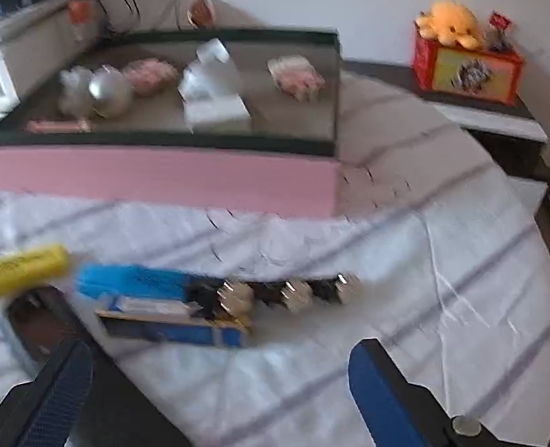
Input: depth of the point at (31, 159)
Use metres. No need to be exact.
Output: 0.27 metres
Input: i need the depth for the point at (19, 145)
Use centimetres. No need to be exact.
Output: 27 centimetres
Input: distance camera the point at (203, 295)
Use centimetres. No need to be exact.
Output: 19 centimetres
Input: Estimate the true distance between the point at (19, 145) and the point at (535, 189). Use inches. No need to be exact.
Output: 51 inches
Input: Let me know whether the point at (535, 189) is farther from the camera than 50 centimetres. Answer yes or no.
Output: Yes
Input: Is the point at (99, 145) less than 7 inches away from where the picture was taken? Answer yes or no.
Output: No
